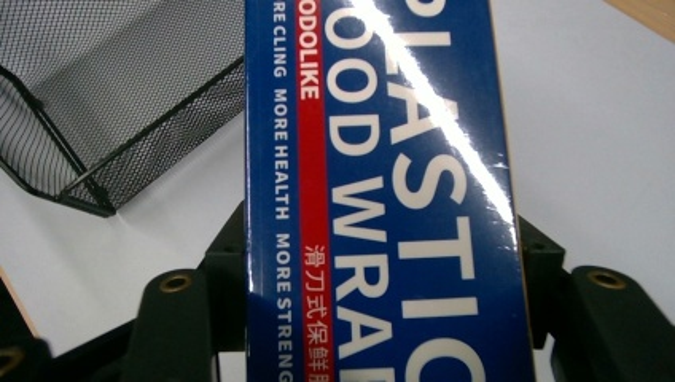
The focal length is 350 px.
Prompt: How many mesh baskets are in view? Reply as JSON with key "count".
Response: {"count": 1}

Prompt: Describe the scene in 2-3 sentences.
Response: A blue box with white lettering and a red stripe stands out in the middle of the view, with black gripper parts on either side of it. Behind it is a white surface with a black wire mesh basket at the upper left. A bright streak of glare runs across the front of the box.

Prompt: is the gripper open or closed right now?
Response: It's open, with its two sides apart and a box between them.

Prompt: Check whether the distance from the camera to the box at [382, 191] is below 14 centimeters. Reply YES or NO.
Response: YES

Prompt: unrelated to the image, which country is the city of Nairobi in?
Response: Nairobi is in Kenya.

